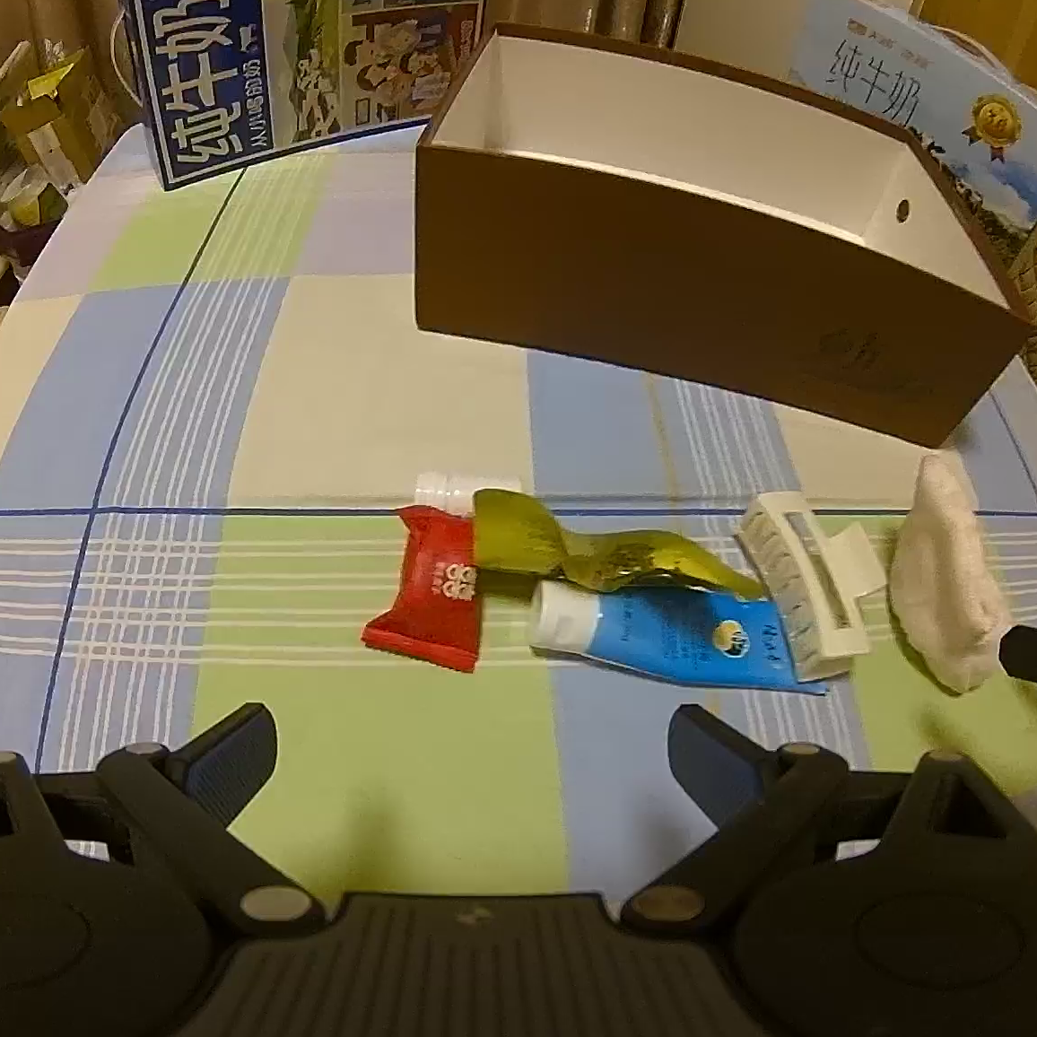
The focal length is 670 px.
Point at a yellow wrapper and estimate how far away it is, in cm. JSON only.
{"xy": [517, 534], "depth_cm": 24.6}
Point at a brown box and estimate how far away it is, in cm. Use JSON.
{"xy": [671, 213], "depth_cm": 26.9}
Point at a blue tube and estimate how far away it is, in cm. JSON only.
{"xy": [676, 634], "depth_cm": 27.3}
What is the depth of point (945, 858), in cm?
5.7
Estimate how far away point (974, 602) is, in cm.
22.8
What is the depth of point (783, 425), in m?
0.354
